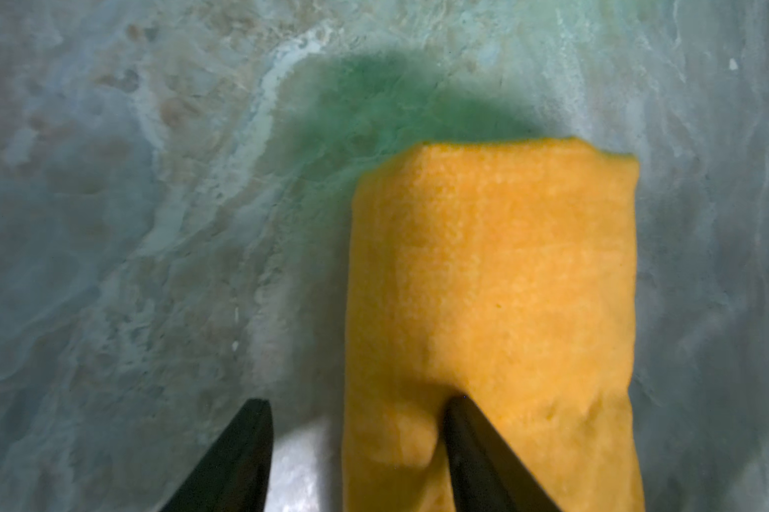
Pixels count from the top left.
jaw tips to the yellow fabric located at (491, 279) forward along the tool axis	0.5 inches
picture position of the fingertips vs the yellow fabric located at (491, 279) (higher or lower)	lower
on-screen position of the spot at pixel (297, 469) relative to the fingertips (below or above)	below
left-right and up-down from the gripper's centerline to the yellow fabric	1.4 inches to the right / 1.3 inches up
